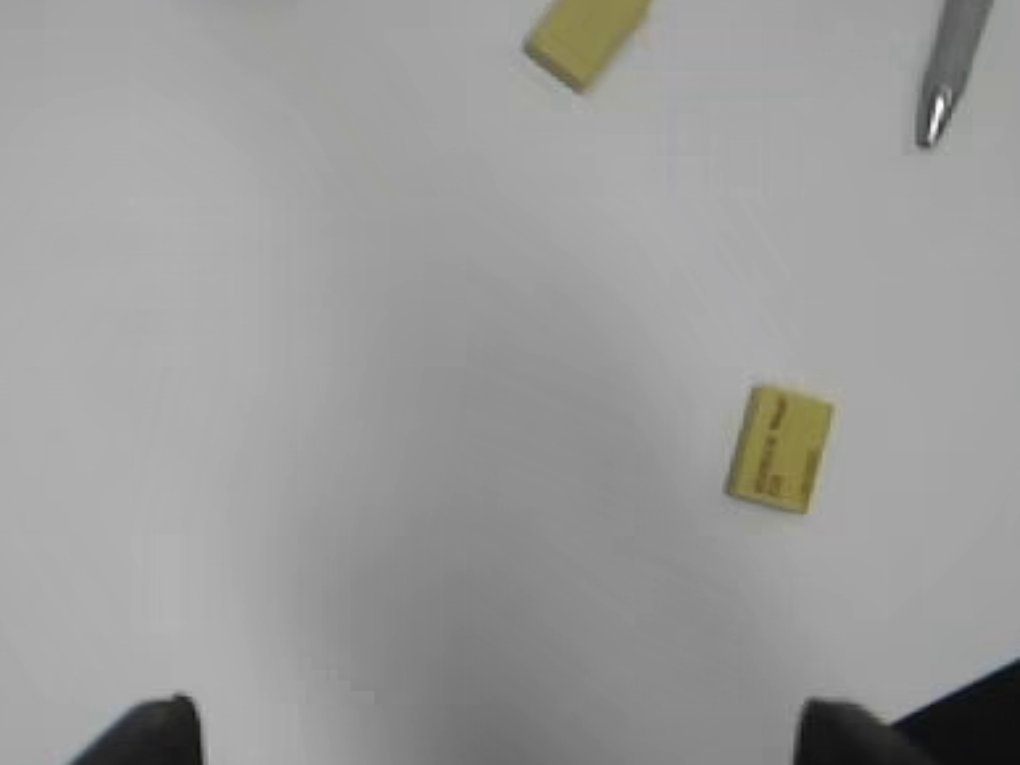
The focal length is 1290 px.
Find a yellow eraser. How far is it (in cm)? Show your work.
Location: (604, 3)
Edge pixels: (559, 0), (620, 46)
Apparent size = √((620 - 559)² + (46 - 0)²) = 76 px
Physical size ≈ 2.0 cm
Distance from the camera = focal length × physical size / apparent size = 1290 × 2.0 / 76 = 33.9 cm
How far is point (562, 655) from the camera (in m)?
0.354
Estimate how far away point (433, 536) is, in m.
0.352
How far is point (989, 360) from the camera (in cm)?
36.5
